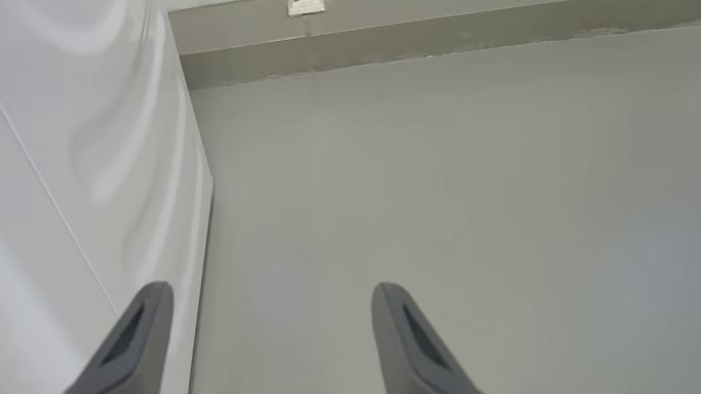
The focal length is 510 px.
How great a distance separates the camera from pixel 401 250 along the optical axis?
0.670 meters

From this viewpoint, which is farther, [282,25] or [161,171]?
[282,25]

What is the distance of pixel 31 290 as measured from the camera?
0.239m

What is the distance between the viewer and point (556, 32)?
1.098 m

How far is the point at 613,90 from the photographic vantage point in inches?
37.04

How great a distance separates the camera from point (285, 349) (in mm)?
551

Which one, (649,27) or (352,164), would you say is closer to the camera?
(352,164)

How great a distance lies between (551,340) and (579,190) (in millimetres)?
262

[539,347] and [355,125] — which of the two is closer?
[539,347]

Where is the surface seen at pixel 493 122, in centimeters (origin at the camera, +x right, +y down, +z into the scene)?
(22.6, -11.6, 89.3)

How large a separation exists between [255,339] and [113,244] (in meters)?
0.260

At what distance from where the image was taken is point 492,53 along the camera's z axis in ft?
3.563

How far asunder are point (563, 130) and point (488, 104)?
136 millimetres

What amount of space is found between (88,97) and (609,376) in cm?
53.1

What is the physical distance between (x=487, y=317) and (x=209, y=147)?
1.824ft

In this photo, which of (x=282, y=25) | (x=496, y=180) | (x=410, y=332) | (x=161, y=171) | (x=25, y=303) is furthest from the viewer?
(x=282, y=25)

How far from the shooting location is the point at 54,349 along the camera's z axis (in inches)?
10.65

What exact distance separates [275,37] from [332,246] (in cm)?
55.0

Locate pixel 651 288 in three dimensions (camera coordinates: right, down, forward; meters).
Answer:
(0.327, 0.104, 0.605)

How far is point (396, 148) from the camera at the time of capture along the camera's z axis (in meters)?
0.857

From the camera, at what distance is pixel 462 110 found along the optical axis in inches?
36.73

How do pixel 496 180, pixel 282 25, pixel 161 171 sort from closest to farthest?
1. pixel 161 171
2. pixel 496 180
3. pixel 282 25

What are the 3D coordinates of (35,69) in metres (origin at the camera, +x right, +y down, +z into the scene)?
(-0.178, -0.074, 0.269)
